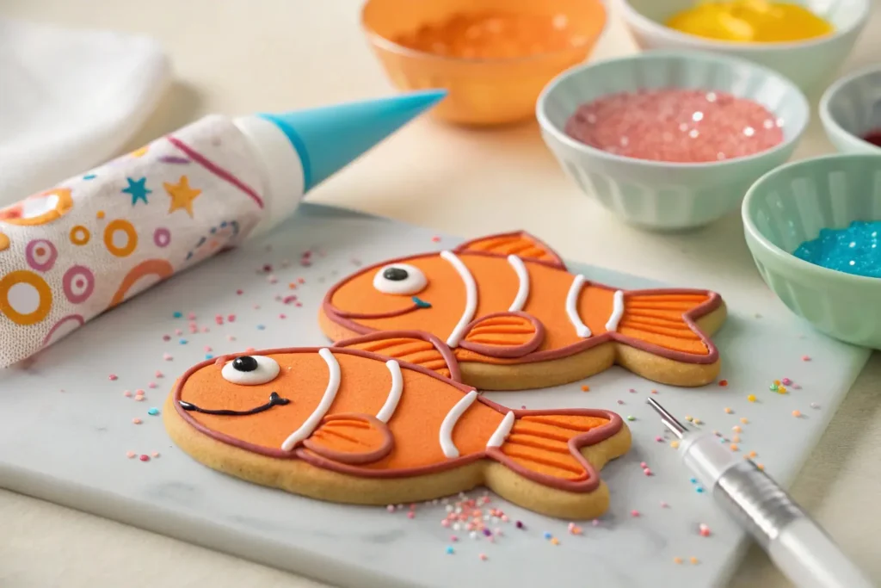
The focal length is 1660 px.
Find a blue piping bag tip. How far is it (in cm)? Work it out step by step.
Position in the image: (346, 130)
Endpoints: (293, 147), (445, 95)
Size in pixels = sqrt((445 - 293)**2 + (147 - 95)**2) = 161 px
Actual size ~ 4.7 cm
Depth = focal length * actual size / size in pixels = 1660 * 4.7 / 161 = 48.5 cm
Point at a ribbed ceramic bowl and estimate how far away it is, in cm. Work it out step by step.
Position in the image: (661, 178)
Endpoints: (545, 141), (803, 131)
Size in pixels = sqrt((803 - 545)**2 + (141 - 131)**2) = 258 px
Actual size ~ 7.4 cm
Depth = focal length * actual size / size in pixels = 1660 * 7.4 / 258 = 47.6 cm
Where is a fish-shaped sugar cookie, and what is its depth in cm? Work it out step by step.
Position in the image: (389, 427)
Endpoints: (170, 399), (625, 451)
Size in pixels = sqrt((625 - 170)**2 + (451 - 399)**2) = 458 px
Actual size ~ 10.8 cm
Depth = focal length * actual size / size in pixels = 1660 * 10.8 / 458 = 39.1 cm
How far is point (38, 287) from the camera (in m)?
0.426
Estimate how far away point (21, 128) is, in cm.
52.3
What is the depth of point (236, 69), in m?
0.594
